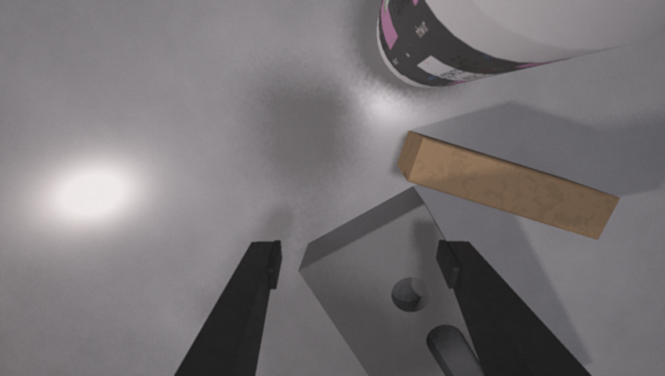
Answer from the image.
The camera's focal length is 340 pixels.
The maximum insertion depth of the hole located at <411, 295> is 0.009 m.
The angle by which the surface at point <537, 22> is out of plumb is 23 degrees.
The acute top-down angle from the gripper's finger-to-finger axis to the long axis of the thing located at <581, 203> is 17 degrees.
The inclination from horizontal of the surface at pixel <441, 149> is 2 degrees.
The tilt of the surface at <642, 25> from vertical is 23 degrees.
